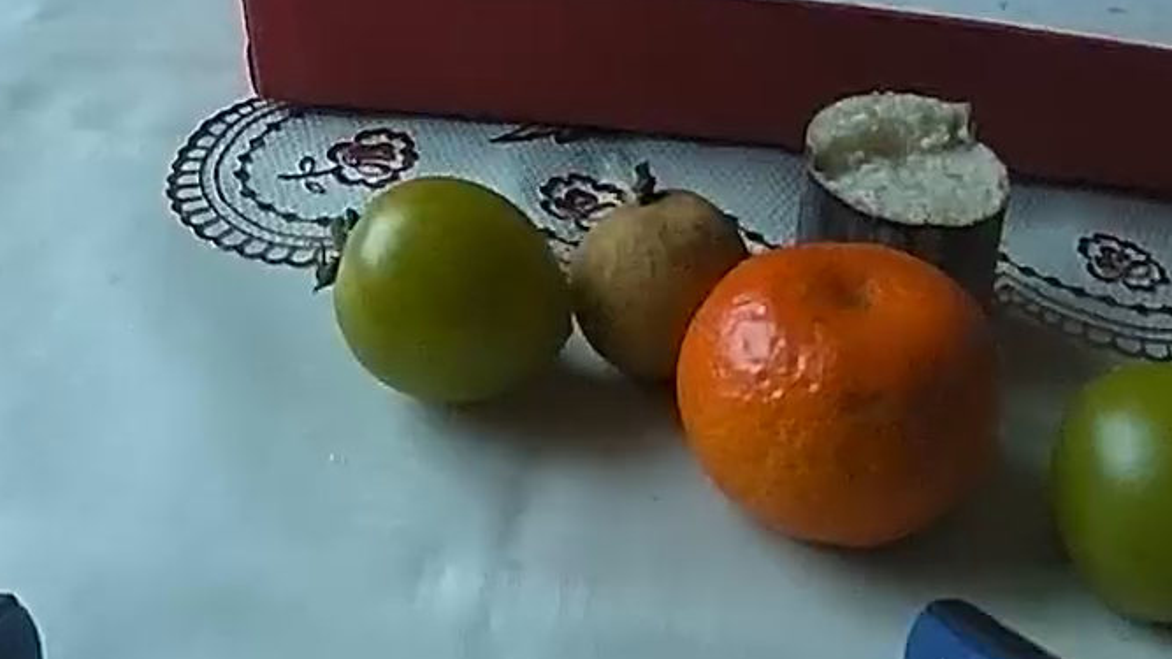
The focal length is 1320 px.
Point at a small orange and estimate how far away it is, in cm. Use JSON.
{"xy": [840, 398], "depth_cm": 16.1}
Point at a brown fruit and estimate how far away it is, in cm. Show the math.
Position in the image: (654, 255)
Endpoints: (599, 354), (695, 196)
Apparent span = √((695 − 599)² + (354 − 196)²) = 185 px
Actual span ≈ 2.9 cm
Depth = focal length × actual span / apparent span = 1320 × 2.9 / 185 = 20.7 cm
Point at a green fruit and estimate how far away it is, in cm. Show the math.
Position in the image: (448, 287)
Endpoints: (395, 187), (499, 394)
Apparent span = √((499 − 395)² + (394 − 187)²) = 232 px
Actual span ≈ 3.4 cm
Depth = focal length × actual span / apparent span = 1320 × 3.4 / 232 = 19.3 cm
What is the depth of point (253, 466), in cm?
19.1
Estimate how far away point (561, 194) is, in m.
0.251
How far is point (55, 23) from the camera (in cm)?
31.6
